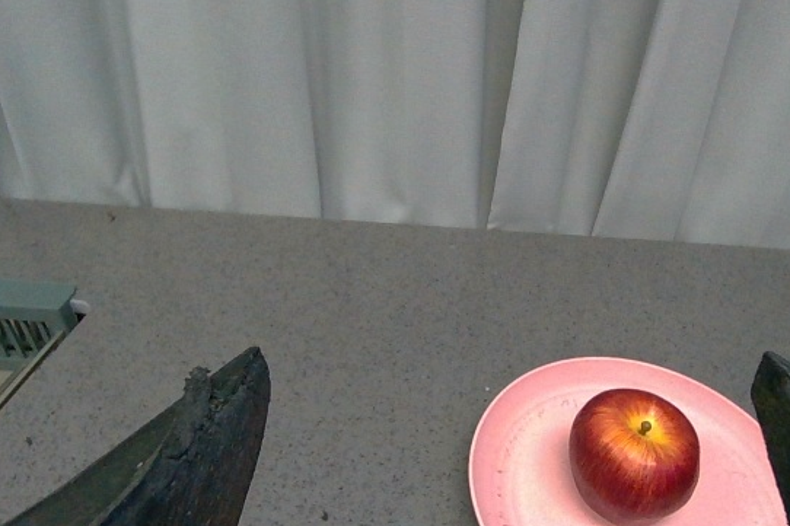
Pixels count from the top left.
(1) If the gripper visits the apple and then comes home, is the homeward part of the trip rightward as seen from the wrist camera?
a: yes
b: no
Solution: b
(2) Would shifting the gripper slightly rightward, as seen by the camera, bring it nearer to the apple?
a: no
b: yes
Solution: b
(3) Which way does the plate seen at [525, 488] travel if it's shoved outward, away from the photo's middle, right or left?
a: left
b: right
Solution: b
